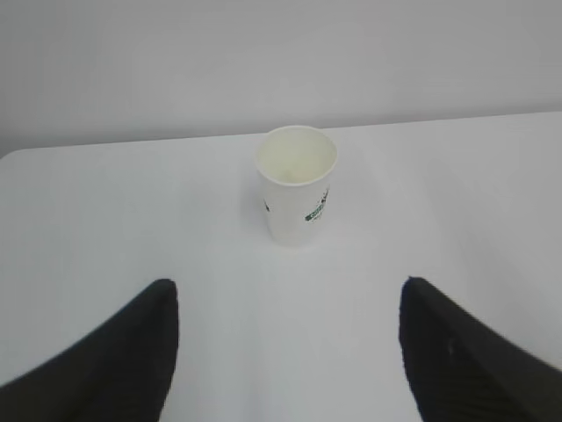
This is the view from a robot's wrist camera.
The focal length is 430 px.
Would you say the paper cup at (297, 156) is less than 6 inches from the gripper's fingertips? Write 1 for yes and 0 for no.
0

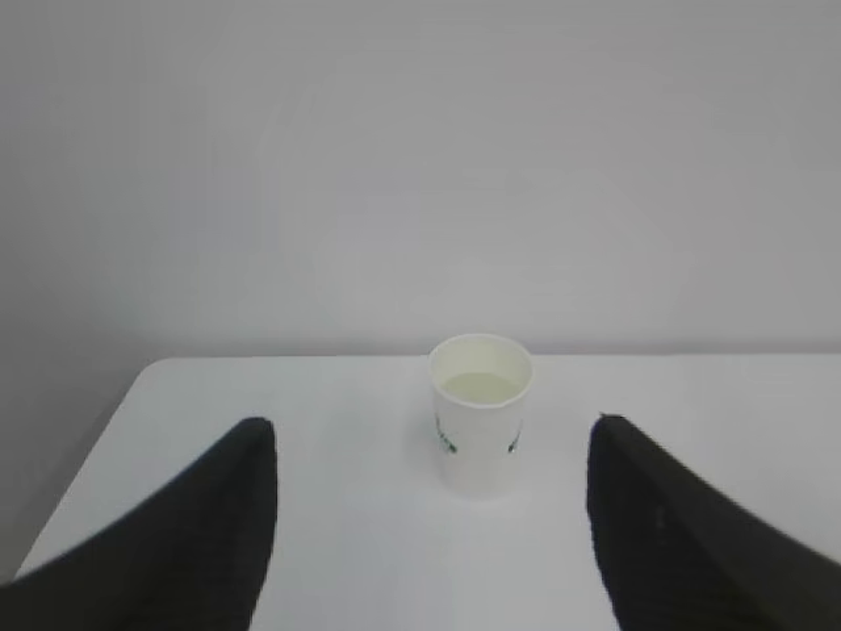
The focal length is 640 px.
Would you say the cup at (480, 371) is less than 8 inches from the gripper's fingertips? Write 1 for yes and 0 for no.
0

